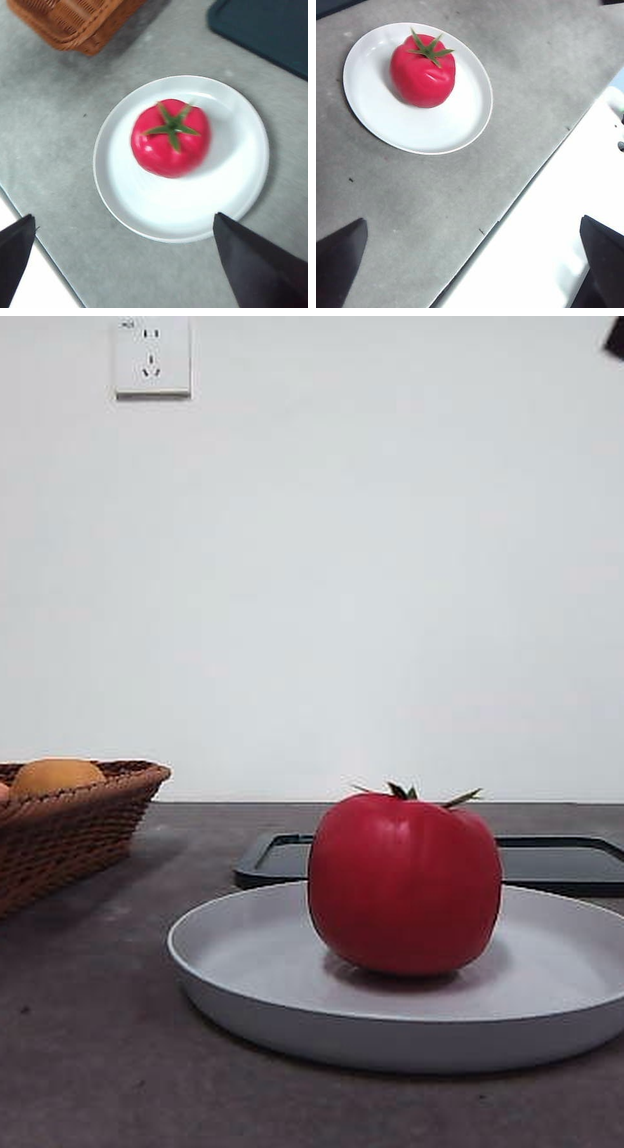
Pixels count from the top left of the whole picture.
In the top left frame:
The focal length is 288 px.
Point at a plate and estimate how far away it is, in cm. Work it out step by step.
Pixel: (183, 212)
Endpoints: (104, 203), (257, 114)
Size in the image = sqrt((257 - 104)^2 + (203 - 114)^2) = 177 px
True size: about 18.4 cm
Distance = focal length * true size / size in the image = 288 * 18.4 / 177 = 29.9 cm
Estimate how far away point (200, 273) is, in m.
0.279
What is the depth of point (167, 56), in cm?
37.3
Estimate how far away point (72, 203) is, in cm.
35.5
